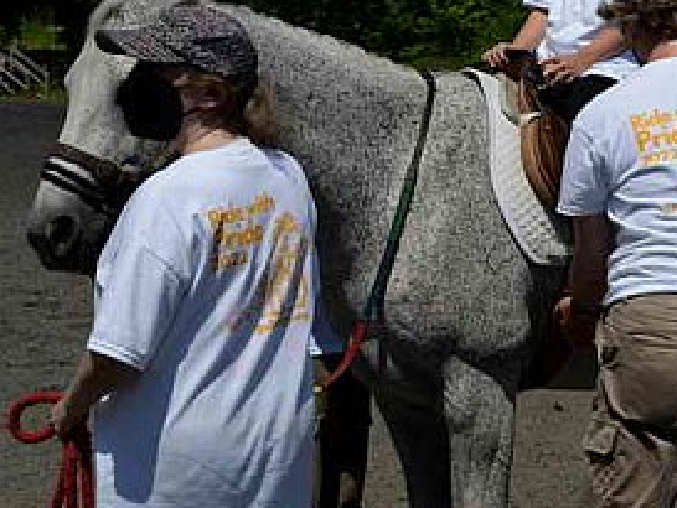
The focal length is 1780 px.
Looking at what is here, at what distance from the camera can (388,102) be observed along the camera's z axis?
517 cm

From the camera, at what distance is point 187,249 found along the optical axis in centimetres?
366

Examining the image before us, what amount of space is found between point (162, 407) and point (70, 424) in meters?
0.25

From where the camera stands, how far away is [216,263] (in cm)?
374

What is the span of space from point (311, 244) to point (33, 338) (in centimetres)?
834

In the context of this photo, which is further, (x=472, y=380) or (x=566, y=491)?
(x=566, y=491)

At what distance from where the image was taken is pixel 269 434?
382 cm

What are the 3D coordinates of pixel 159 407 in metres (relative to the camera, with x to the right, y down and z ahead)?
(-0.37, 0.32, 3.73)

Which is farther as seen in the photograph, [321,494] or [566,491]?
[566,491]

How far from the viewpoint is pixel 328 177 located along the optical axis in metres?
5.07

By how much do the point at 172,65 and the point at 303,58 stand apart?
1249mm

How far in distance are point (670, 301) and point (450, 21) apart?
29.4 meters

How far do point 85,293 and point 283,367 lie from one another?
10348 millimetres

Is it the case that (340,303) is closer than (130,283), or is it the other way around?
(130,283)

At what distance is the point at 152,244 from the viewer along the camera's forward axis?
3.65m

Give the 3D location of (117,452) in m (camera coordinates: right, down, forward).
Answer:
(-0.45, 0.41, 3.76)

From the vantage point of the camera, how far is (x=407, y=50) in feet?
111

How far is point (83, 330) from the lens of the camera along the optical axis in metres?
12.4

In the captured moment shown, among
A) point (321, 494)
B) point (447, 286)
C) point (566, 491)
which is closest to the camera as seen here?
point (447, 286)

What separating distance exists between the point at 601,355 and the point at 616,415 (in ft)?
0.52

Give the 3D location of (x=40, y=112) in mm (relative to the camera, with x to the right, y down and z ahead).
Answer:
(-6405, -3067, 39144)

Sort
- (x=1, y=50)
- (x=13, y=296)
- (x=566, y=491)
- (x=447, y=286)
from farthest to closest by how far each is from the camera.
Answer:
(x=1, y=50) > (x=13, y=296) > (x=566, y=491) > (x=447, y=286)

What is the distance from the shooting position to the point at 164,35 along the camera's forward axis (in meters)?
3.83
